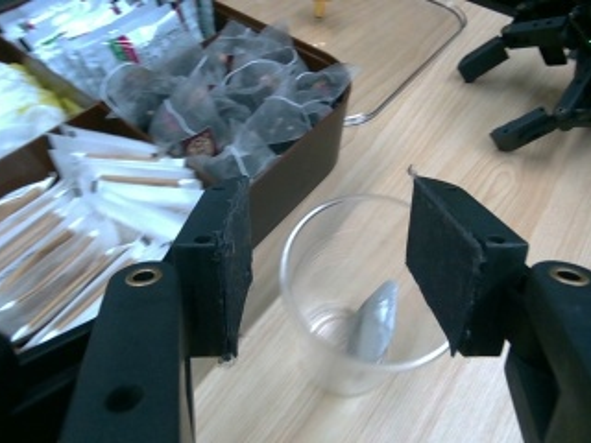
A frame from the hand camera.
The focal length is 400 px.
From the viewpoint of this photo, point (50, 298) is 18.7 cm away.
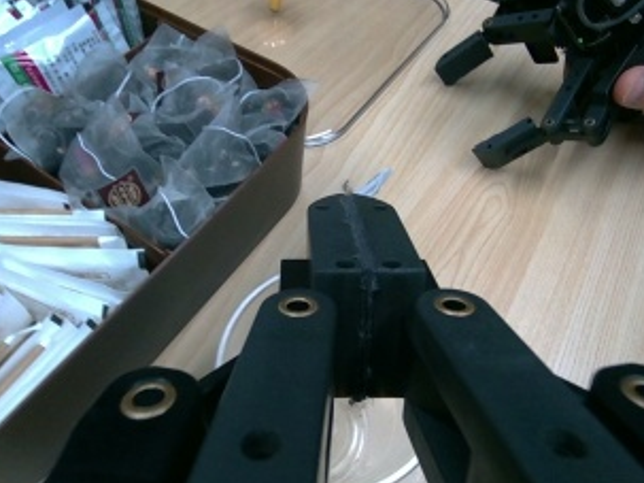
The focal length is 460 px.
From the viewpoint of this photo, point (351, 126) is 33.6 cm away.
